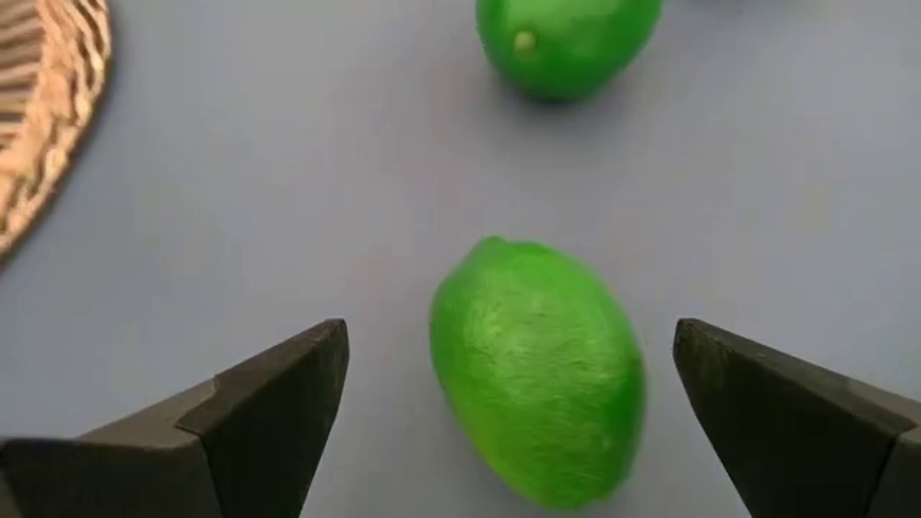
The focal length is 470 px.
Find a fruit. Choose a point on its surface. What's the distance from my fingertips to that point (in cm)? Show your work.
Where the fingertips would meet: at (507, 344), depth ≈ 11.0 cm
Fruit: at (536, 353), depth ≈ 10.3 cm
Ahead = object depth - fingertip depth = 10.3 - 11.0 = -0.7 cm
Right of the fingertips ≈ 0.6 cm
Down from the fingertips ≈ 0.1 cm
Distance = √(ahead² + right² + down²) = √((-0.7)² + 0.6² + 0.1²) = 0.9 cm
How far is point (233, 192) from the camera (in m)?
0.177
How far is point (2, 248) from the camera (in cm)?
16.1
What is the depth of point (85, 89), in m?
0.195
